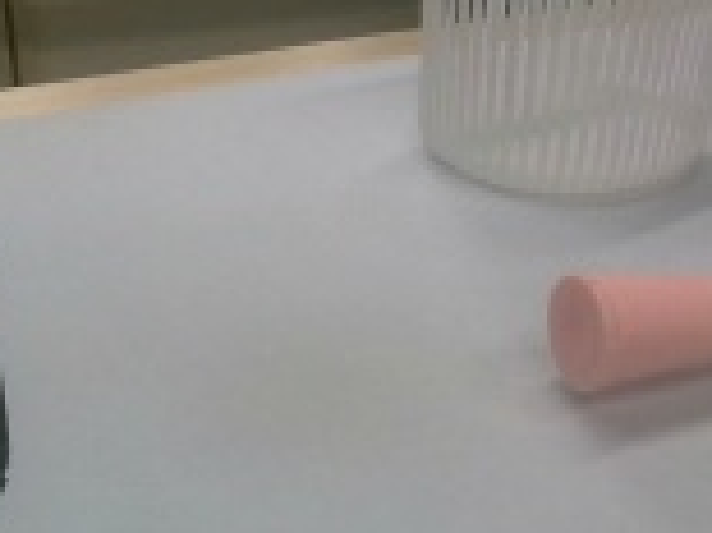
Q1. Of point x=291, y=337 and point x=254, y=452, which sits deeper in the scene?
A1. point x=291, y=337

Q2. What is the depth value of point x=153, y=144? Give it in cm. Roughly is fine. Just the number.
A2. 41

Q3. Can you tell how far point x=20, y=470 is from the camera? Give it in cm. Roughly is fine. Just the number.
A3. 24

